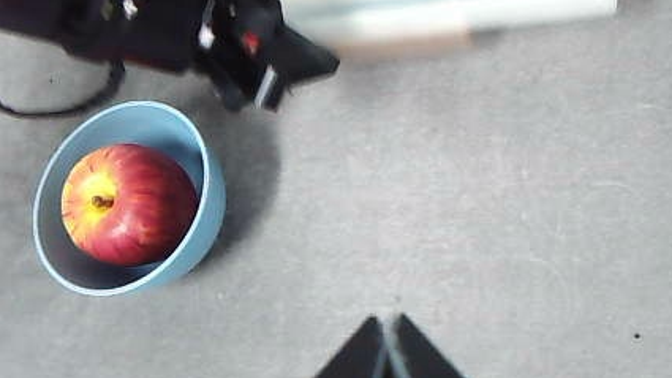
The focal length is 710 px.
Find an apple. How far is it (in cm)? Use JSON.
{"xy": [130, 201], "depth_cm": 40.5}
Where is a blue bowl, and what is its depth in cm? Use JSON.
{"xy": [141, 122], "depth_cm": 45.0}
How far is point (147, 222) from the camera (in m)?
0.406
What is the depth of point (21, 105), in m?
0.539
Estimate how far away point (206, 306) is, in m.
0.445
